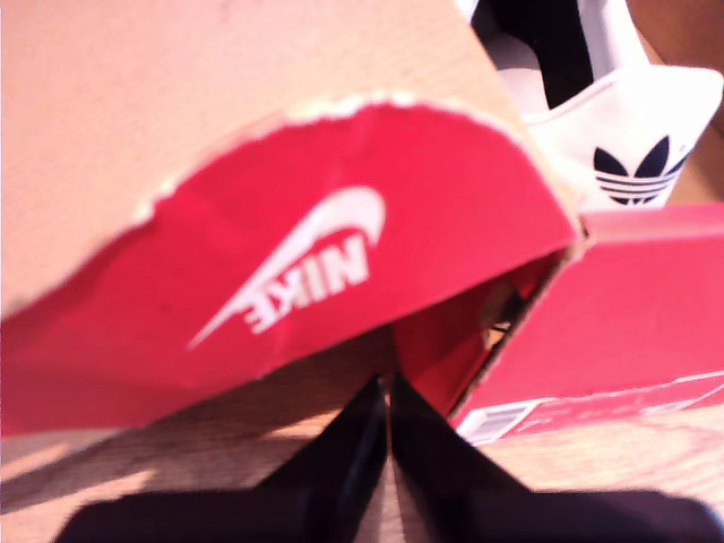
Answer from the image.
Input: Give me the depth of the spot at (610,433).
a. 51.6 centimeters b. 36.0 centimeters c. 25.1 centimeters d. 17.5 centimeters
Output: d
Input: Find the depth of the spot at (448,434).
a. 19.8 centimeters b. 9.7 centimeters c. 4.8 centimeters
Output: b
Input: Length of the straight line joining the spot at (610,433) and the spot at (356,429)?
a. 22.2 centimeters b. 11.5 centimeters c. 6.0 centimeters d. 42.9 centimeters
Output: b
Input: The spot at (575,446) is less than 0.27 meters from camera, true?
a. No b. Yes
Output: b
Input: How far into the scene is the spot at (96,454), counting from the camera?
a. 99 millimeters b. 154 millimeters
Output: b
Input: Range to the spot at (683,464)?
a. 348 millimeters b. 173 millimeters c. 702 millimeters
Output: b
